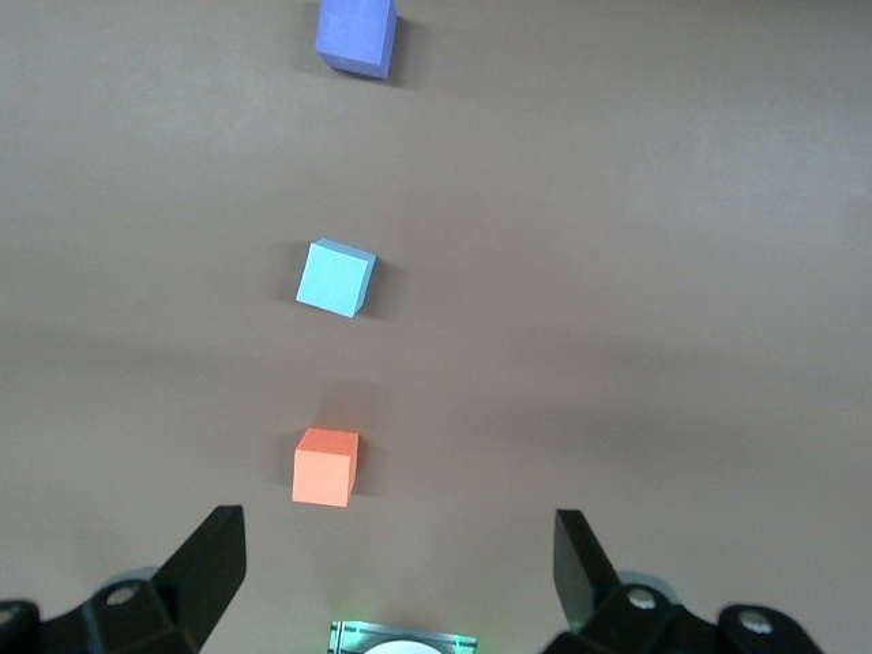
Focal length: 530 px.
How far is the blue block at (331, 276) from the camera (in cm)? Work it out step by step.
True span ~ 6.3 cm
Edges: (303, 268), (366, 286)
Span in the image = sqrt((366 - 303)**2 + (286 - 268)**2) = 66 px
Depth = focal length * true span / span in the image = 530 * 6.3 / 66 = 50.6 cm
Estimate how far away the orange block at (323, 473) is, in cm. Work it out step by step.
True span ~ 7.9 cm
Edges: (321, 503), (328, 431)
Span in the image = sqrt((328 - 321)**2 + (503 - 431)**2) = 72 px
Depth = focal length * true span / span in the image = 530 * 7.9 / 72 = 58.2 cm
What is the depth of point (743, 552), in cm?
66.3
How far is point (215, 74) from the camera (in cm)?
52.6
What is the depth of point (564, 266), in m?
0.575
